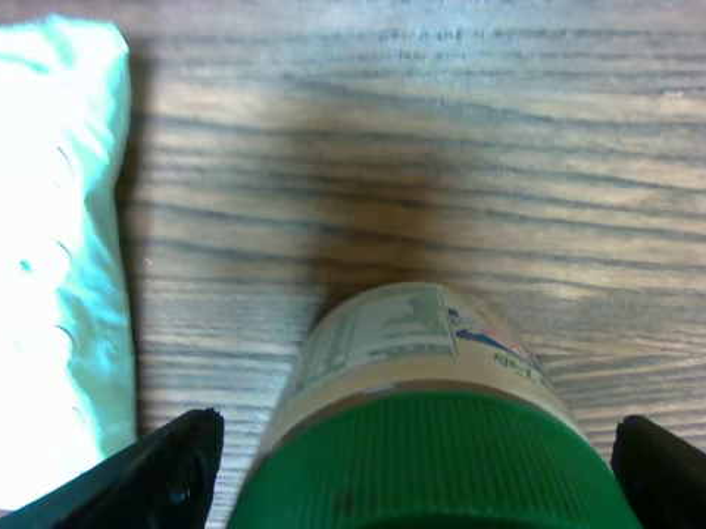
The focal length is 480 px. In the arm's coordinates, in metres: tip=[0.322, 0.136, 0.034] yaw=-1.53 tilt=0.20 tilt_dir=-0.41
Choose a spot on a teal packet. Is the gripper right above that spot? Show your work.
Teal packet: pixel (28, 234)
Where the gripper would land: (408, 349)
Error right in the picture ≈ -0.079 m
Error up in the picture ≈ 0.038 m
Picture right, in the arm's axes = (cos(yaw), sin(yaw)) = (cos(-1.53), sin(-1.53)) = (0.041, -0.999)
Picture up, in the arm's axes = (-sin(yaw), cos(yaw)) = (0.999, 0.041)
Move = error right × picture right + error up × picture up = -0.079 × (0.041, -0.999) + 0.038 × (0.999, 0.041) = (0.035, 0.080) m
Goal = tip + move = (0.322, 0.136) + (0.035, 0.080) = (0.357, 0.216) m
Length of the move = √(0.035² + 0.080²) = 0.087 m
Lined up (within 0.02 m)? 0.087 ≥ 0.02, so no
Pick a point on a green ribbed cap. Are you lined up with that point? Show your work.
Green ribbed cap: pixel (425, 470)
Where the gripper would land: (408, 349)
Error right in the picture ≈ -0.001 m
Error up in the picture ≈ 0.017 m (as if seen from straight overhead; perspective puts the point's pixel below the landing spot)
Picture right, in the arm's axes = (cos(yaw), sin(yaw)) = (cos(-1.53), sin(-1.53)) = (0.041, -0.999)
Picture up, in the arm's axes = (-sin(yaw), cos(yaw)) = (0.999, 0.041)
Move = error right × picture right + error up × picture up = -0.001 × (0.041, -0.999) + 0.017 × (0.999, 0.041) = (0.017, 0.002) m
Goal = tip + move = (0.322, 0.136) + (0.017, 0.002) = (0.339, 0.138) m
Length of the move = √(0.017² + 0.002²) = 0.017 m
Lined up (within 0.02 m)? 0.017 < 0.02, so yes
